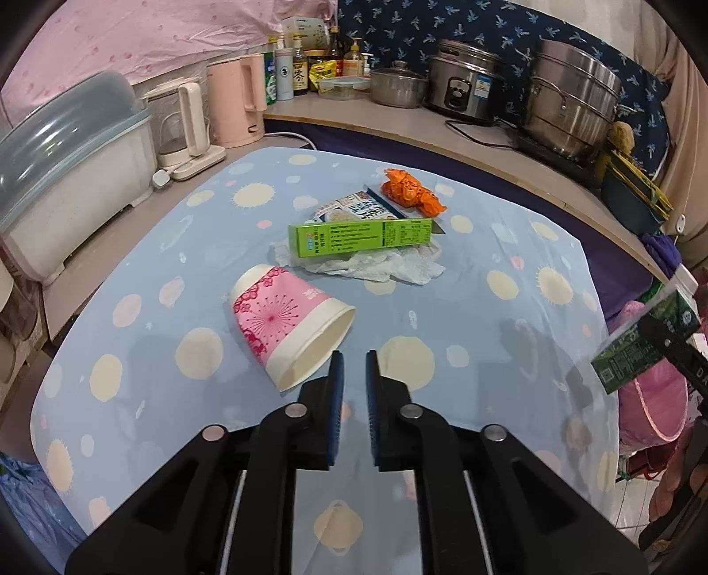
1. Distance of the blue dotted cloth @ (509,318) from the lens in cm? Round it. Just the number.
26
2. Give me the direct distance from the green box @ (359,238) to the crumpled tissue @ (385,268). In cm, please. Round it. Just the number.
5
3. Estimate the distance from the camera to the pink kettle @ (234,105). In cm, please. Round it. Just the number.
50
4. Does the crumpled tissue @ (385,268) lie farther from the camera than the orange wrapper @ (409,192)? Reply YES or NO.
NO.
